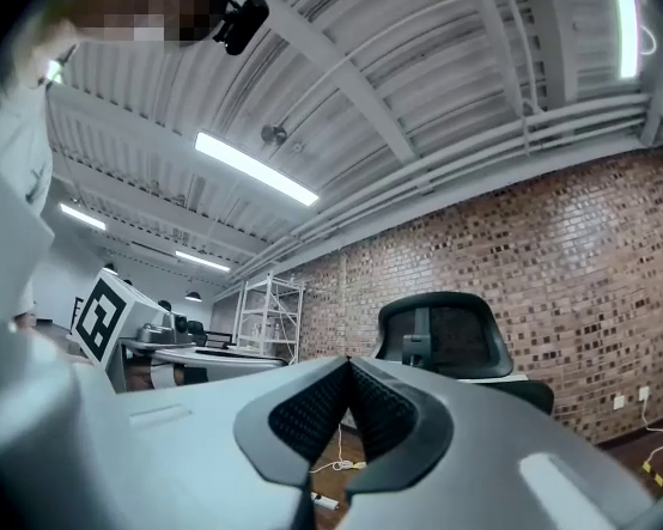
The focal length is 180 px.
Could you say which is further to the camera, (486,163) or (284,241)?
(284,241)

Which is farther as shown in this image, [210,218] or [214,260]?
[214,260]

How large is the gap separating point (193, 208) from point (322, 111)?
107.47 inches

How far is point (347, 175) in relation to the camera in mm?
2091

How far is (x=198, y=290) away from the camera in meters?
4.898

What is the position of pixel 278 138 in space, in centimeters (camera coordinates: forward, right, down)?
(120.0, -42.3, -95.9)

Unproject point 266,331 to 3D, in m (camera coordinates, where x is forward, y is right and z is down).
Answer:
(2.406, -0.922, 0.932)

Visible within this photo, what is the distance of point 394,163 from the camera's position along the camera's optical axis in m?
1.843

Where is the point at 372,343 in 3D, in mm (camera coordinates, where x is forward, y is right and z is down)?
(1763, 420, 828)

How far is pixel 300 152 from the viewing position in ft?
6.025

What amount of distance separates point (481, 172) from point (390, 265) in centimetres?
141.8

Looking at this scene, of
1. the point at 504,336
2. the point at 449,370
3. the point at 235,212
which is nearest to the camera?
the point at 449,370

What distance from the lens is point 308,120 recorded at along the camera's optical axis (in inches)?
58.52

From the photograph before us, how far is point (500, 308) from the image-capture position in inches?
40.66

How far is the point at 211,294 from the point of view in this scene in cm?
517.9

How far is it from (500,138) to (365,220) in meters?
1.836

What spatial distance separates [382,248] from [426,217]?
2.022ft

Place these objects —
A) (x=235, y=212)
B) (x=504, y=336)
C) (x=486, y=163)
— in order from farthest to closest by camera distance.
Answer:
(x=235, y=212), (x=486, y=163), (x=504, y=336)

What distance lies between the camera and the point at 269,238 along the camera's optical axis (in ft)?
11.867

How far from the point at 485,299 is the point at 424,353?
1351 millimetres

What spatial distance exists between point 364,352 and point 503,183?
7.354 feet

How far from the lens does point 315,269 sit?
2.871 metres

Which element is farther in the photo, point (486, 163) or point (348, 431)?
point (348, 431)
